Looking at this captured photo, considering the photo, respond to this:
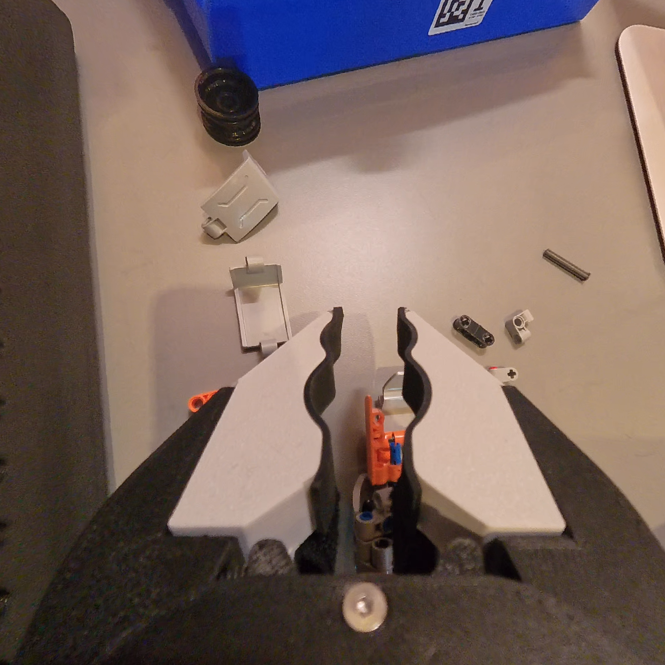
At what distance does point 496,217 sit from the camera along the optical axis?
0.745 ft

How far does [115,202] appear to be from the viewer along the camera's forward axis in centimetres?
20.2

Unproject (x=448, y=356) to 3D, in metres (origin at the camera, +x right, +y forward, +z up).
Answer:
(0.034, 0.102, -0.007)

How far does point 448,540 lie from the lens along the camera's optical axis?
0.067 metres

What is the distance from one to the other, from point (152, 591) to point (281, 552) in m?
0.018

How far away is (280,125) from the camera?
0.225 meters

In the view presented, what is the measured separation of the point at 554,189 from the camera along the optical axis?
238mm

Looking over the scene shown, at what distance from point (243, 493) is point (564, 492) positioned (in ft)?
0.192

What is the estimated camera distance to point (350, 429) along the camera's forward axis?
0.608 ft

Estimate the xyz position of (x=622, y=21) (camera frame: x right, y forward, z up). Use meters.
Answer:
(0.233, 0.286, 0.247)

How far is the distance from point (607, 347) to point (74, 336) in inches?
11.00

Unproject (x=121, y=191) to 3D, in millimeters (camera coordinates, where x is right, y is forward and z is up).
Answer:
(-103, 203, 70)

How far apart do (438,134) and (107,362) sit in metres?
0.226

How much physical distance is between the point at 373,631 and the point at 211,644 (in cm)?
2.0

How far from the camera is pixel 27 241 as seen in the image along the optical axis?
0.171 metres

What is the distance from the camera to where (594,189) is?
0.242m

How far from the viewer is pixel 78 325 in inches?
6.72
